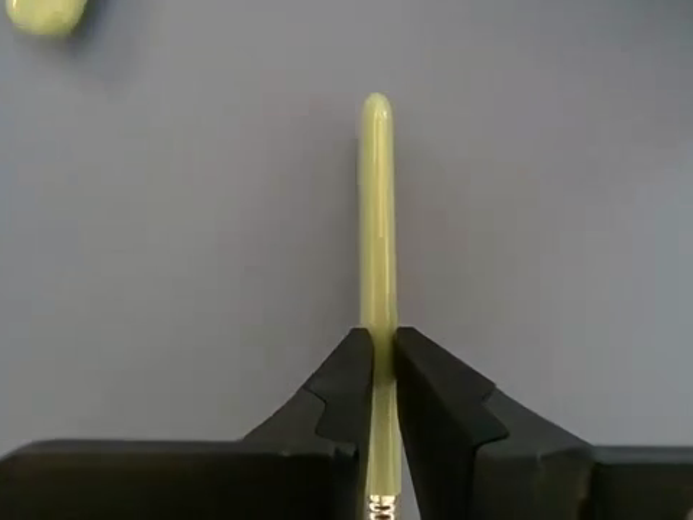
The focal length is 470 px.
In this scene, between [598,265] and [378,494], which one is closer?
[378,494]

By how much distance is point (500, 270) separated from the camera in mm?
130

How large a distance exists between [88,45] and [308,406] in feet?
0.399

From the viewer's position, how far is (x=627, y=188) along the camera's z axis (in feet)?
0.442

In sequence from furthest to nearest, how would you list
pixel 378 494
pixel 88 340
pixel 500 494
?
pixel 88 340, pixel 378 494, pixel 500 494

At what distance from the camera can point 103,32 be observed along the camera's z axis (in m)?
0.129

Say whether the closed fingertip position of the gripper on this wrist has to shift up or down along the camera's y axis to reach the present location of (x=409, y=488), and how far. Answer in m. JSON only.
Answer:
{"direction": "down", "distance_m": 0.038}

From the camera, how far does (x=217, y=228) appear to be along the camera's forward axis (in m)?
0.126

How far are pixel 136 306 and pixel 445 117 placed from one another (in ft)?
0.326

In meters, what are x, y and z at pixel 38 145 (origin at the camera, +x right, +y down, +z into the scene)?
(-0.084, -0.031, 0.125)

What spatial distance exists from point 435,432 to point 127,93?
0.118 meters

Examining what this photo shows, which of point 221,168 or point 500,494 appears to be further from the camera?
point 221,168

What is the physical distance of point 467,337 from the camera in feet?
0.417

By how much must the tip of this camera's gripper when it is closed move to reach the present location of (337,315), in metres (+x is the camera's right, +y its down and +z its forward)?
(-0.010, -0.005, 0.016)

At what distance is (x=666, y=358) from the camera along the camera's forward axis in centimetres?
13.0

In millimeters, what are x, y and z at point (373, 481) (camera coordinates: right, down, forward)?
(6, 47, 99)

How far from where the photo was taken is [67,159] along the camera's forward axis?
125mm

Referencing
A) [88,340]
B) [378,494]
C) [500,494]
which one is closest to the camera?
[500,494]

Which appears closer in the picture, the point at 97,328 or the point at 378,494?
the point at 378,494

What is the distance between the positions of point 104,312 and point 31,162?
46mm

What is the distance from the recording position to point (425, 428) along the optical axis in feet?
0.257

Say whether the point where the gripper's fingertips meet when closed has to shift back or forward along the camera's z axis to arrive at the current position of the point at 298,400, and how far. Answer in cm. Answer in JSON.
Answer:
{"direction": "back", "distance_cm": 4.1}

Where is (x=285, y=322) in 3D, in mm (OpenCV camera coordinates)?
(-16, 17, 124)

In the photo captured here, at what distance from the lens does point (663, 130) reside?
0.451 ft

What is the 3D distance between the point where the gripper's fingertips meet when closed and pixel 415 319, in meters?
0.021

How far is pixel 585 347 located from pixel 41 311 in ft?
0.481

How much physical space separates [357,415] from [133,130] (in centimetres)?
10.4
